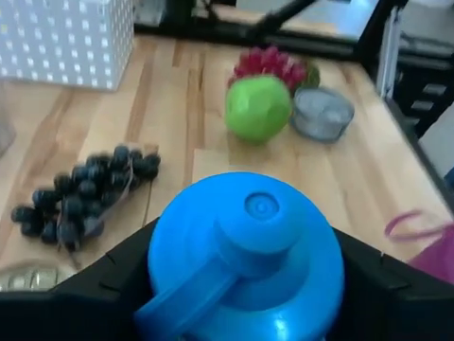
Query: Where along the depth axis is the green apple near (258,98), counting from the camera?
[A] 67.0 cm [B] 35.5 cm [C] 126.2 cm [D] 18.8 cm
Result: B
Query: Hey, how wide's the green apple near (258,98)?
[A] 7.8 cm [B] 16.7 cm
Result: A
